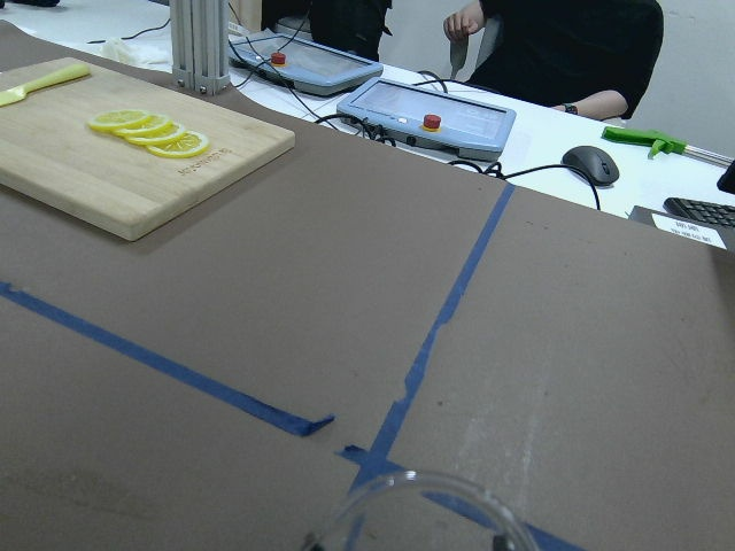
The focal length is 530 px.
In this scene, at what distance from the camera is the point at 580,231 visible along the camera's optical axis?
1.736 ft

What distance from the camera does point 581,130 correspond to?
108.7cm

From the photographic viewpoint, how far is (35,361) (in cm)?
30.6

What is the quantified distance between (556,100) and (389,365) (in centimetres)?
147.5

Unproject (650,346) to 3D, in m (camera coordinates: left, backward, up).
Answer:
(-0.212, -0.400, -0.055)

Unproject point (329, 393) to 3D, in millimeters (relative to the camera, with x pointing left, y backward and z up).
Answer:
(24, -319, -72)

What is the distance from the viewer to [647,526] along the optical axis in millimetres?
279

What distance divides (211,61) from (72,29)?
736mm

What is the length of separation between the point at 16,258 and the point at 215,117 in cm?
27.0

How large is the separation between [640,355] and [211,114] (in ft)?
1.57

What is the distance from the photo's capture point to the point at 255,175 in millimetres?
522

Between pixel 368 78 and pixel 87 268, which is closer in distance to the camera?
pixel 87 268

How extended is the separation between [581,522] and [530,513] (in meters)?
0.03

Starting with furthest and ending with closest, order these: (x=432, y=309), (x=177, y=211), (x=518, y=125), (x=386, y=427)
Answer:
1. (x=518, y=125)
2. (x=177, y=211)
3. (x=432, y=309)
4. (x=386, y=427)

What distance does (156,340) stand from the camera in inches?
13.09

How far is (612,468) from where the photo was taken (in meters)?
0.31

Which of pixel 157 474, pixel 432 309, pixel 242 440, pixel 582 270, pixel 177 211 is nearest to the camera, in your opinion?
pixel 157 474

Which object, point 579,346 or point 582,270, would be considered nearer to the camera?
point 579,346

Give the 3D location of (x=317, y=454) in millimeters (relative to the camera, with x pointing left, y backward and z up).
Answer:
(28, -285, -97)

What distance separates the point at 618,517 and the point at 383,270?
0.759 ft

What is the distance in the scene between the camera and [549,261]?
1.560 ft

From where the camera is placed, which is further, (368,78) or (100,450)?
(368,78)

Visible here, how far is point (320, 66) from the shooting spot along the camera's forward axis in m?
1.08
